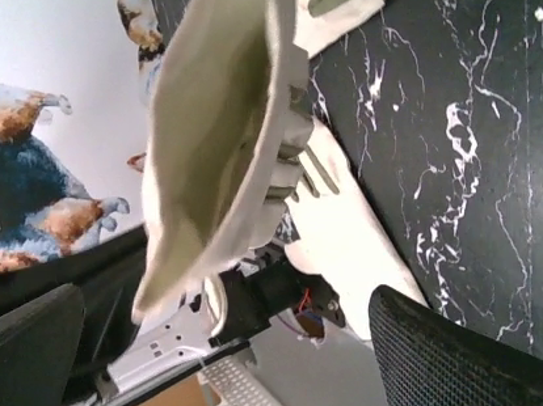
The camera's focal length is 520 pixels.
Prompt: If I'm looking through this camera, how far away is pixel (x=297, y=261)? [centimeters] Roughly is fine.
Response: 64

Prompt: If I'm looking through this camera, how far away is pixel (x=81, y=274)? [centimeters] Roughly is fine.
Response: 23

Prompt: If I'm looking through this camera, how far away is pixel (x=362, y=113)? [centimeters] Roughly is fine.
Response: 46

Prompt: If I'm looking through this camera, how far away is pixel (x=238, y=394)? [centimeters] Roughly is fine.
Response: 100

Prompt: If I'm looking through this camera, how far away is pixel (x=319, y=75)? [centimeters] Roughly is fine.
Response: 50

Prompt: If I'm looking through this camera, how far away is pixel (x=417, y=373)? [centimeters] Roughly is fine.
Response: 11

